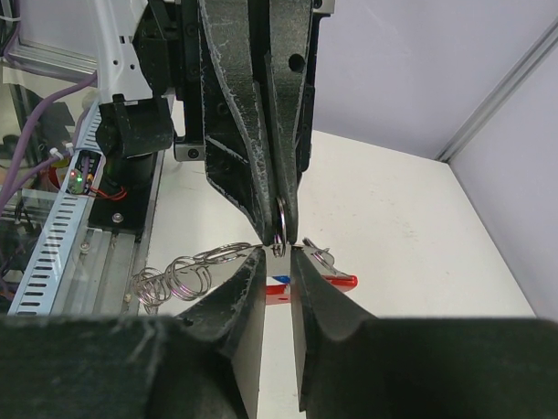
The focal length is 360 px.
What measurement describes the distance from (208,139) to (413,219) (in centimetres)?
62.4

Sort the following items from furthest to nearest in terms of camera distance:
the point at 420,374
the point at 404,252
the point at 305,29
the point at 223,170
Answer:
the point at 404,252, the point at 223,170, the point at 305,29, the point at 420,374

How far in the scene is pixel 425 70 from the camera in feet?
2.594

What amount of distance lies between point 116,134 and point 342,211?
0.401m

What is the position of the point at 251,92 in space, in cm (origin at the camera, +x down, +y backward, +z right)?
(-5.0, -15.4, -1.2)

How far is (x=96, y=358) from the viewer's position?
0.032 meters

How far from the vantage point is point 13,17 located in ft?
2.022

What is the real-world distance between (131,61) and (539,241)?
31.12 inches

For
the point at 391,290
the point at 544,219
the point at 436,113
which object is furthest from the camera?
the point at 436,113

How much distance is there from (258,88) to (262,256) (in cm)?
7.7

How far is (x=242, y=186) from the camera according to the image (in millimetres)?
178

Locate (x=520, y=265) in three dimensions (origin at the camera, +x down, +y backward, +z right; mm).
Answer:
(117, -730, 504)

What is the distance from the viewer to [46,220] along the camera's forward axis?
503 mm

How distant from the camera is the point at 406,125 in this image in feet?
2.947

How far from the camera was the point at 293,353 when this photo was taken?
0.449 meters

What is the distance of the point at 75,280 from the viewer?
0.418 meters

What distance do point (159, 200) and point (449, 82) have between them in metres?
0.700

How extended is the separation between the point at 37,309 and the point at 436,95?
0.871 m

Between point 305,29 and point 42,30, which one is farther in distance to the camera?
point 42,30

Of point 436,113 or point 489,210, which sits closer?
point 489,210

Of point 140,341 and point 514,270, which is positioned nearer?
point 140,341

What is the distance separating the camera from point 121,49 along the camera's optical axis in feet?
1.317

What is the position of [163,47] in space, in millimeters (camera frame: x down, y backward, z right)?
(-125, -274, -89)
